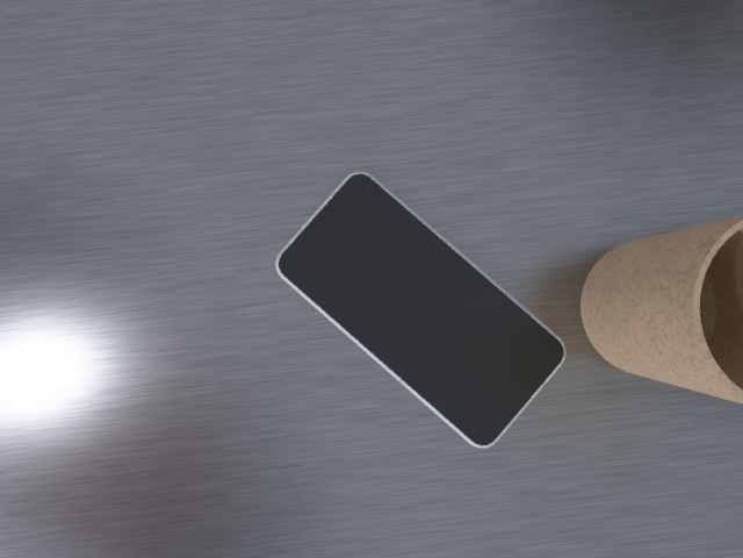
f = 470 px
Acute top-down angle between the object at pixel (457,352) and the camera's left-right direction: 41°
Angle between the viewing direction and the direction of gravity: 3°
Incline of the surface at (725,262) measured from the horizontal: 90°
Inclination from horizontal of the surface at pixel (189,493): 0°
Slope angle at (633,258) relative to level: 90°
